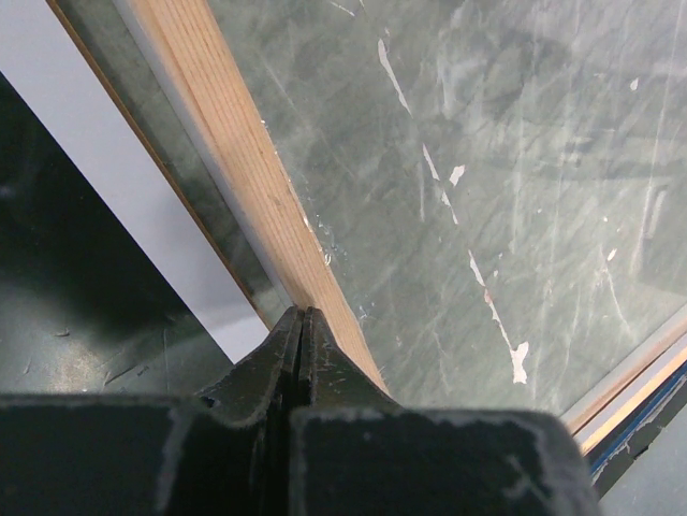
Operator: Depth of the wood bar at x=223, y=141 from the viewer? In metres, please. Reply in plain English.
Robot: 0.122 meters, roughly.
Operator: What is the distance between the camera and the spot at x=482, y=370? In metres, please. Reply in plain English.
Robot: Roughly 0.248 meters from the viewpoint.
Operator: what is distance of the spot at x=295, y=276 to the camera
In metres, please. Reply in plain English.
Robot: It's about 0.149 meters away.
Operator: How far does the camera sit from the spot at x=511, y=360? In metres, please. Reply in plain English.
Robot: Its depth is about 0.260 meters.
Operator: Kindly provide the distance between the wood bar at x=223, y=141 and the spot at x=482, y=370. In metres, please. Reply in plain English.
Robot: Estimated: 0.188 meters.
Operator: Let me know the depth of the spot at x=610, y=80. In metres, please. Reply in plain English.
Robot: It's about 0.215 meters away.
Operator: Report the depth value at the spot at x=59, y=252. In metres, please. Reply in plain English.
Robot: Close to 0.120 meters.
